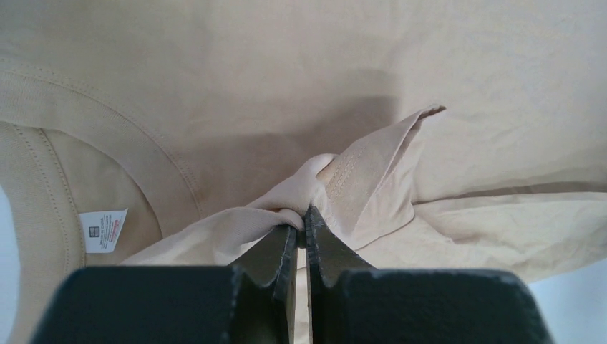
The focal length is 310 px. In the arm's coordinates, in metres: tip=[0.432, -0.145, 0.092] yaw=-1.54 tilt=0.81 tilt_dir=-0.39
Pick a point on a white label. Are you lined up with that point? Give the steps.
White label: pixel (102, 229)
Going straight down, the gripper lands at: (259, 186)
Error right in the image ≈ -0.096 m
Error up in the image ≈ -0.020 m
Image right, in the arm's axes = (cos(yaw), sin(yaw)) = (cos(-1.54), sin(-1.54)) = (0.031, -1.000)
Image up, in the arm's axes = (-sin(yaw), cos(yaw)) = (1.000, 0.031)
Move = error right * image right + error up * image up = -0.096 * (0.031, -1.000) + (-0.020) * (1.000, 0.031) = (-0.023, 0.095) m
Goal = tip + move = (0.432, -0.145) + (-0.023, 0.095) = (0.409, -0.050) m
Distance to move = sqrt((-0.023)^2 + 0.095^2) = 0.098 m
Lined up (within 0.02 m)? 0.098 >= 0.02, so no
